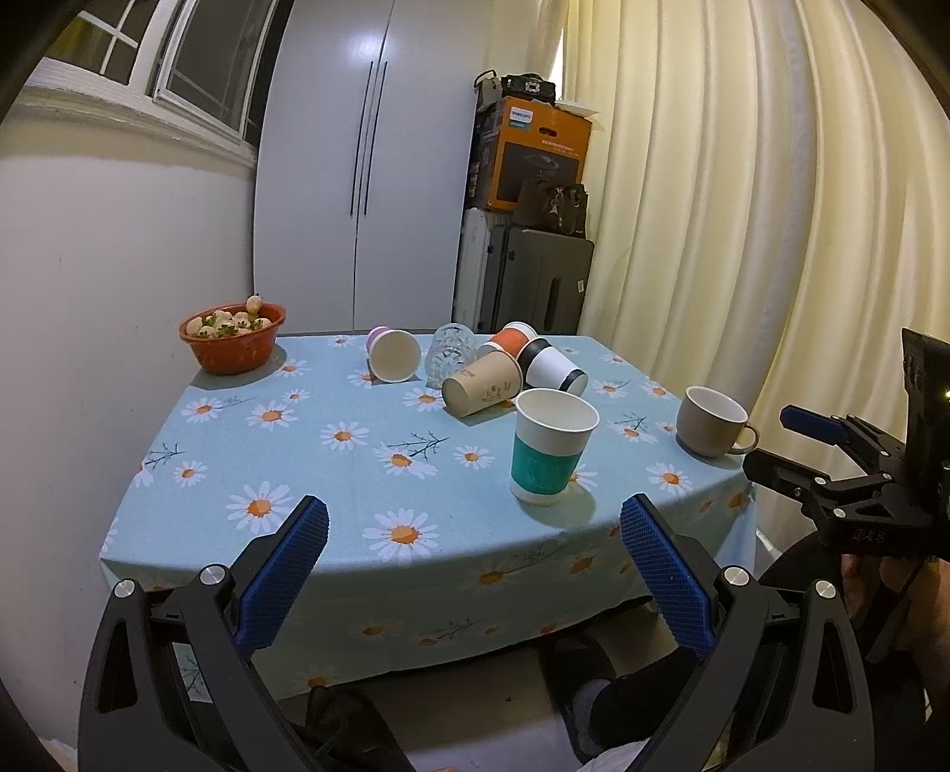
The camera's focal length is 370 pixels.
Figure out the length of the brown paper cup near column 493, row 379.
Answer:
0.104 m
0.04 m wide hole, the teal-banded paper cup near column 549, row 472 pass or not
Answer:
no
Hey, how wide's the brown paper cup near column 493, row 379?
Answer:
0.057 m
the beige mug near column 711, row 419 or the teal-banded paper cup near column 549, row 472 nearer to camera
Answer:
the teal-banded paper cup
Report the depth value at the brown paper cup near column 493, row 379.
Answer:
0.451 m
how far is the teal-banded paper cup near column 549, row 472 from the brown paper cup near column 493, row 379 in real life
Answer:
0.172 m
